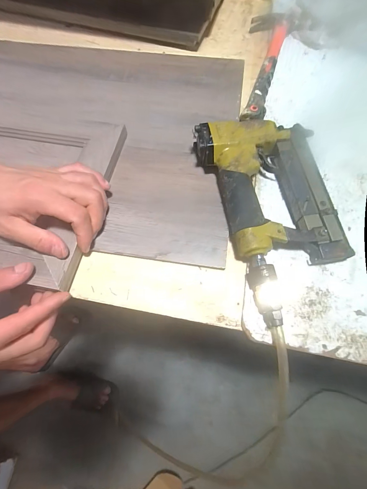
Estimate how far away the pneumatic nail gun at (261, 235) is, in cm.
28.5
